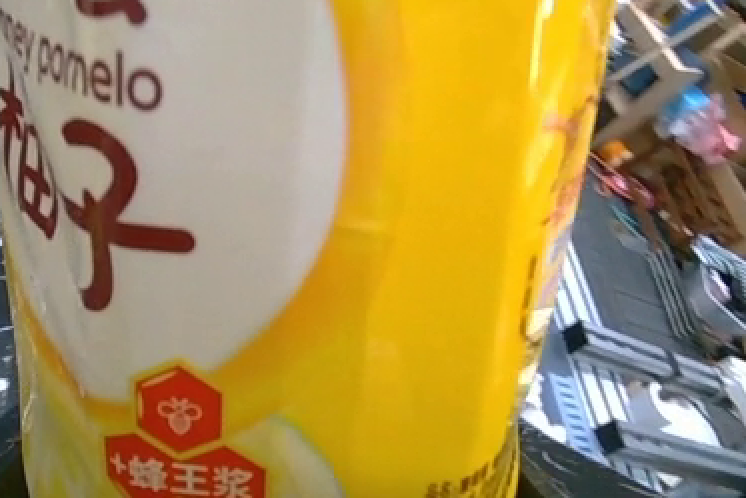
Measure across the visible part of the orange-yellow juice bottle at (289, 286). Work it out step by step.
Physical size ≈ 5.2 cm
Opposite edges: (11, 286), (555, 286)
Size in pixels = 555 − 11 = 544 px
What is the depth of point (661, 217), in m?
3.369
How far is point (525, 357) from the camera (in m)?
0.075
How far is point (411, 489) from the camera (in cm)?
7.4
